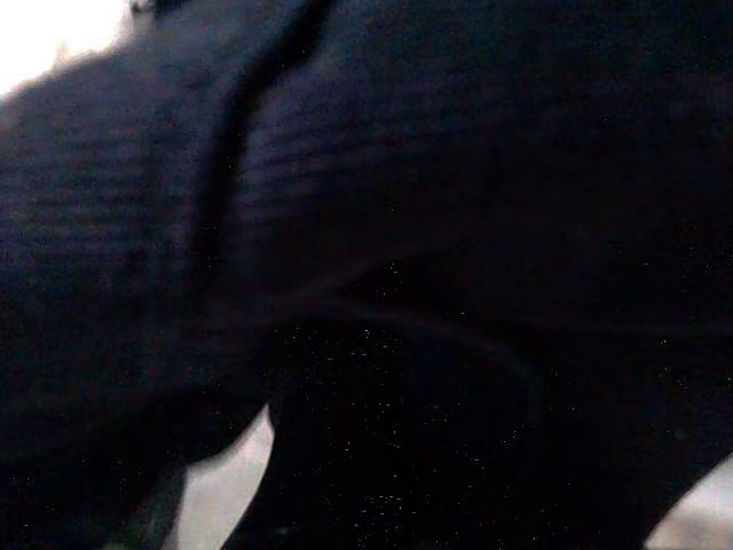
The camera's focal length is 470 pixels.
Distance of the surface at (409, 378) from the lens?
about 0.07 m

